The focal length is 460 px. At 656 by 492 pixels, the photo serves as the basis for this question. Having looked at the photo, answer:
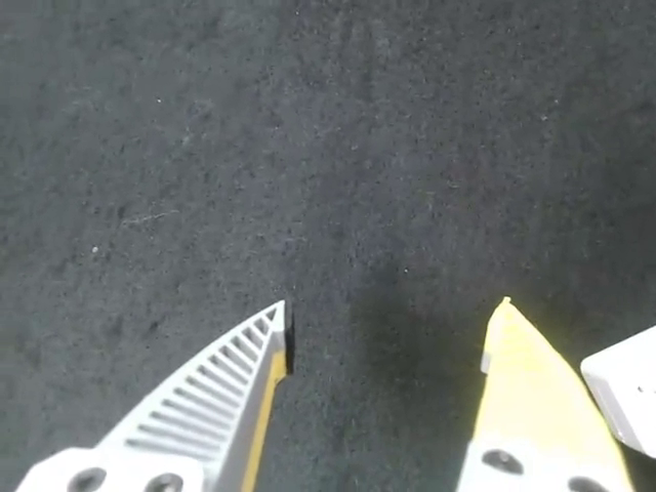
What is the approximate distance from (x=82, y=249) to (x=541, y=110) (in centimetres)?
17.4

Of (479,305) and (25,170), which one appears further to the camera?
(25,170)

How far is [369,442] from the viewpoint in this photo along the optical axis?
15.5cm

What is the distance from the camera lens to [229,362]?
0.333 feet

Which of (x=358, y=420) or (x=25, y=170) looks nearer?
(x=358, y=420)

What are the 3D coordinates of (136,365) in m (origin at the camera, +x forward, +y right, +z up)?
(0.166, -0.064, -0.044)

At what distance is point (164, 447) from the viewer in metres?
0.080

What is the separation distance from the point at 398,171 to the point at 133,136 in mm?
101

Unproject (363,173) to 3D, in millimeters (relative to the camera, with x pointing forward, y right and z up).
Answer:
(169, 17, 24)

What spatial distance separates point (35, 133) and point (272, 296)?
11.3cm

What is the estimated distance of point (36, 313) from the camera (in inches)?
6.76

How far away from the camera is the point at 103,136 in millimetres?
180

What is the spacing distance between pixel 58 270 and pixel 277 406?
95 mm

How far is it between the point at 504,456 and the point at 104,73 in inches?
7.33

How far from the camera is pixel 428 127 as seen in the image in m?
0.169

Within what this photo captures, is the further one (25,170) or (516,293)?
(25,170)

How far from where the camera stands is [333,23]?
0.584 feet

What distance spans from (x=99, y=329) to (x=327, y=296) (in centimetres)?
8.3

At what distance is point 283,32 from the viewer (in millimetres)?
179

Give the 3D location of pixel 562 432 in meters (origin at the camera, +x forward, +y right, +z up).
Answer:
(0.082, 0.043, -0.034)

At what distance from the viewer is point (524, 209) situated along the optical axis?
6.38 inches
